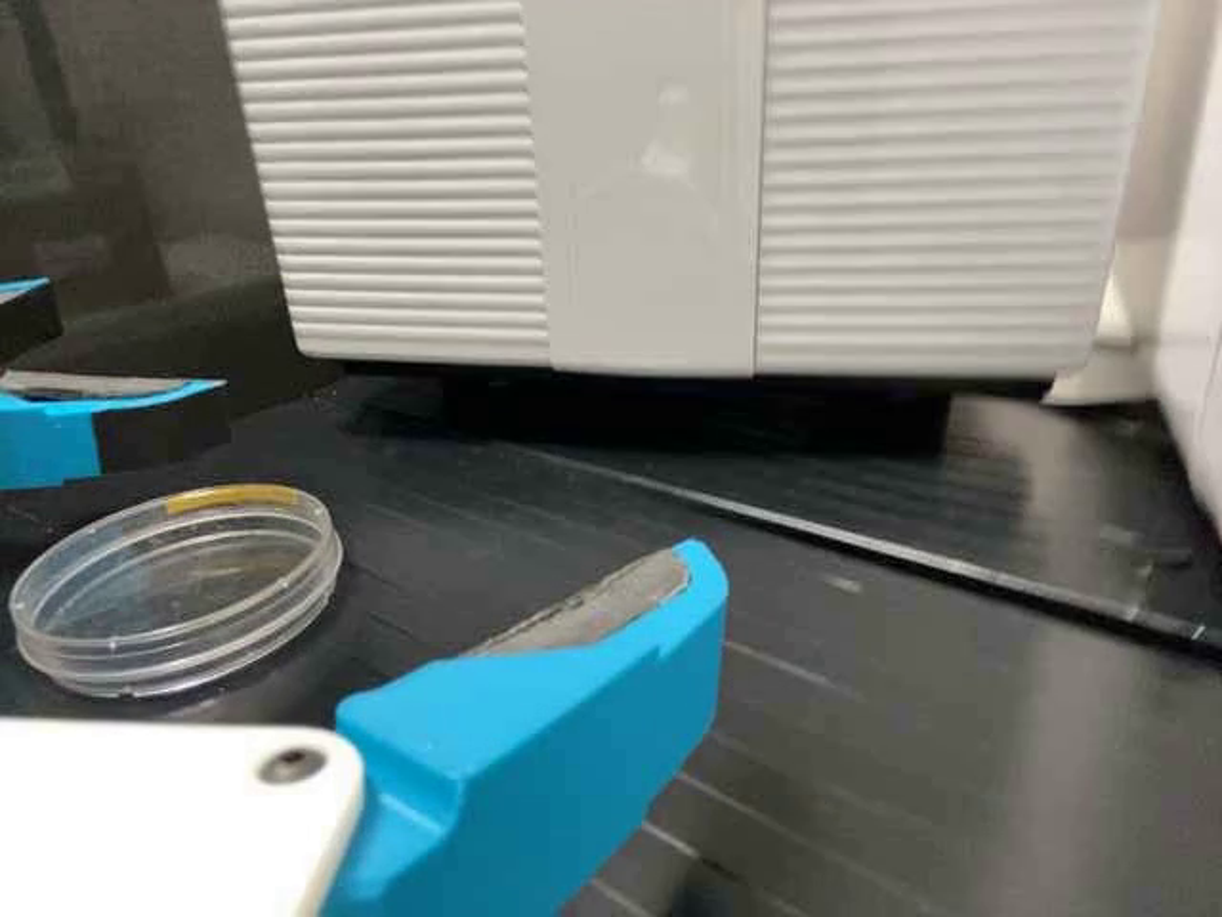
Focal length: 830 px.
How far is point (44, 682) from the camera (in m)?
0.24
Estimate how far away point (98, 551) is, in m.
0.29
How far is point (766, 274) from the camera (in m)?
0.31
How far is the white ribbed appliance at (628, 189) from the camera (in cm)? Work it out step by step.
Real span ≈ 32.0 cm
Edge pixels: (262, 189), (1121, 189)
Span in pixels = 1121 - 262 = 859 px
Distance = focal length × real span / span in pixels = 830 × 32.0 / 859 = 30.9 cm
